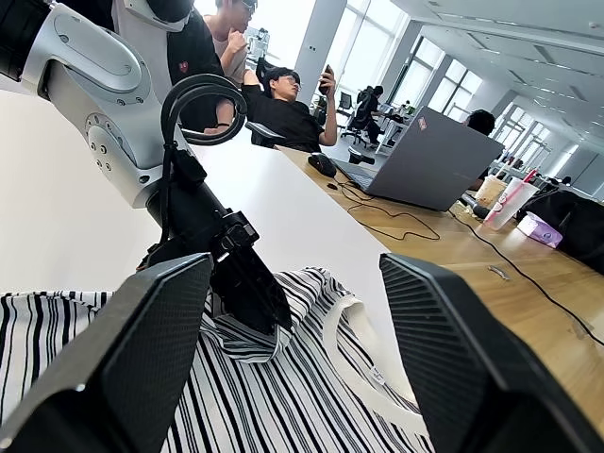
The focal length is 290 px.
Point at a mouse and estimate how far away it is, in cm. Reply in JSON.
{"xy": [319, 160], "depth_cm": 79.7}
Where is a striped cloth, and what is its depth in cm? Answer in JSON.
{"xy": [260, 392], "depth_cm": 21.6}
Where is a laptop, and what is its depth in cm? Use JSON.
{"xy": [437, 159], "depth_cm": 75.6}
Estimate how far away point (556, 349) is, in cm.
45.3
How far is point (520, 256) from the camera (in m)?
0.83
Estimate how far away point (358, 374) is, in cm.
26.2
